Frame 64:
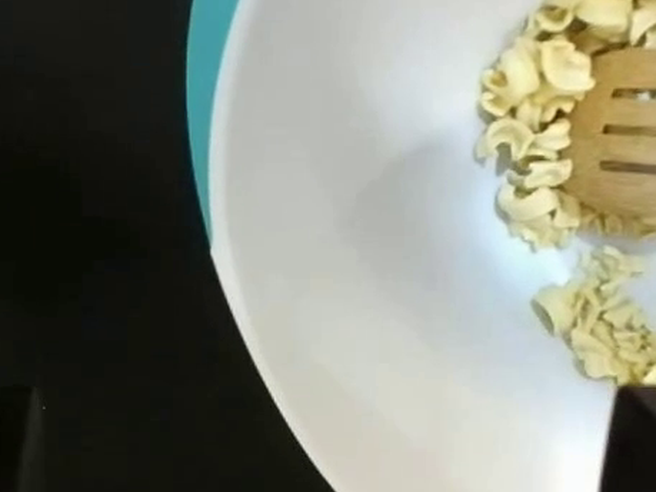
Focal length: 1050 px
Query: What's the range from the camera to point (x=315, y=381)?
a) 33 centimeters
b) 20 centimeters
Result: a
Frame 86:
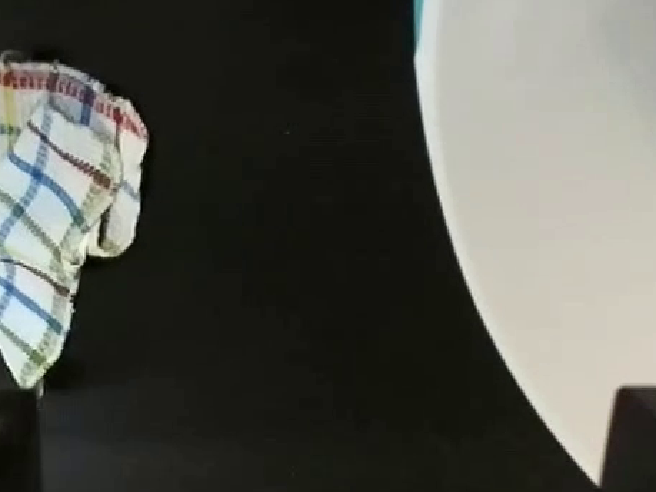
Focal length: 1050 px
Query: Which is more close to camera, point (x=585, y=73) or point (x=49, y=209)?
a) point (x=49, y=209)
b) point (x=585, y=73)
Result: b
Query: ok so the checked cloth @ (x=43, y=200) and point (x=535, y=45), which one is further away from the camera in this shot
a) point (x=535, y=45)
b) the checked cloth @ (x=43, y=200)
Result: b
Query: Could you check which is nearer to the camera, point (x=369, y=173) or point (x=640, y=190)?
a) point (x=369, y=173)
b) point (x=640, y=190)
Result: b
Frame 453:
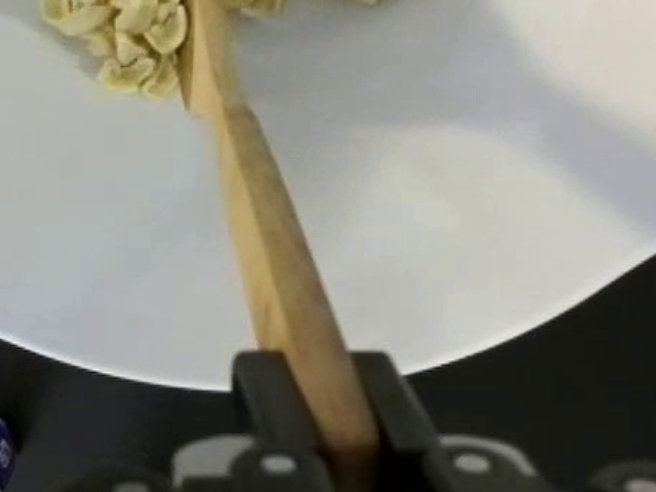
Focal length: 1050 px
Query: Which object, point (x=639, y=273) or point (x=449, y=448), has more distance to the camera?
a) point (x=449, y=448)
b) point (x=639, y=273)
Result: b
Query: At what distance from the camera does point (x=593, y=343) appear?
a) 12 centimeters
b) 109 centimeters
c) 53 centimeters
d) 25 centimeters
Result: c
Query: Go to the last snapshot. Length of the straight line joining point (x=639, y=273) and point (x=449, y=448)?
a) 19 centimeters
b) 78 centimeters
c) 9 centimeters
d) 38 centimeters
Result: d
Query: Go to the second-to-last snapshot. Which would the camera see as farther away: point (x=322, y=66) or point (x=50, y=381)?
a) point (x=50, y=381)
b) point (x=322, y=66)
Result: a
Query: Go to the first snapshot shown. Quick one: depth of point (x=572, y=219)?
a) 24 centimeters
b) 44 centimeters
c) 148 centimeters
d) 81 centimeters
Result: b
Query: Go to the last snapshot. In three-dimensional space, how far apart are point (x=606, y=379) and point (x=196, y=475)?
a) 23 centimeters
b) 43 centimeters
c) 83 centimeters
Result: b
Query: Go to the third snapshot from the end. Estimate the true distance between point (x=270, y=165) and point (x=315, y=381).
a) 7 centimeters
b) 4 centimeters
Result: a
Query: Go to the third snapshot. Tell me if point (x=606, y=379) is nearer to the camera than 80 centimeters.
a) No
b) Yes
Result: b
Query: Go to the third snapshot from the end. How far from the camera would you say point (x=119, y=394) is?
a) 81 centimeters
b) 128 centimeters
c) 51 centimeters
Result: c
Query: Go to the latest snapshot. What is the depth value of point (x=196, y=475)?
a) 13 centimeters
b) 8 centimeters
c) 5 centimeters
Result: a
